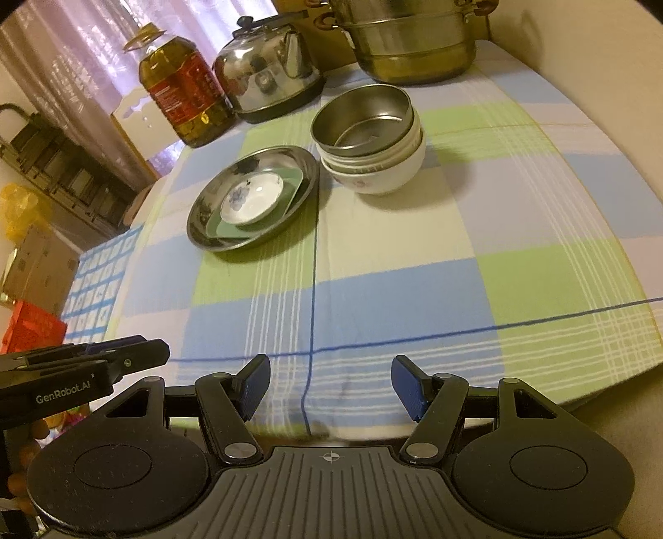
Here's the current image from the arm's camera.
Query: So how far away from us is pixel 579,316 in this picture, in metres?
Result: 0.209 metres
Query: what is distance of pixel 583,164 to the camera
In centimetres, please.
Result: 27.9 centimetres
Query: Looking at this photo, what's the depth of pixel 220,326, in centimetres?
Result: 35.2 centimetres
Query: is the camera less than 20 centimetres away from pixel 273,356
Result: No
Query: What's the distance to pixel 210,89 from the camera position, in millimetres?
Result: 579 millimetres
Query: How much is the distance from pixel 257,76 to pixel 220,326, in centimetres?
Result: 51.2 centimetres
